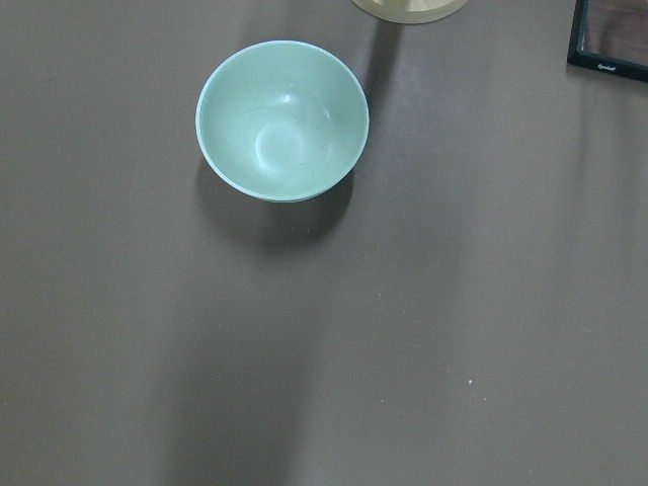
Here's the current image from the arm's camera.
[request] Find the depth of the spot at 216,126.
[reply] It's about 385 millimeters away.
[request] What's the depth to the spot at 27,69?
[reply] Roughly 429 millimeters from the viewpoint.
[request] Work out how far the spot at 38,421 is from the camera's viewpoint.
[reply] 365 millimeters.
[request] Estimate the distance between the camera and the spot at 446,155.
[reply] The spot at 446,155 sits about 421 millimeters away.
[request] I'd like the distance from the camera to the spot at 277,394.
[reply] The spot at 277,394 sits about 374 millimeters away.
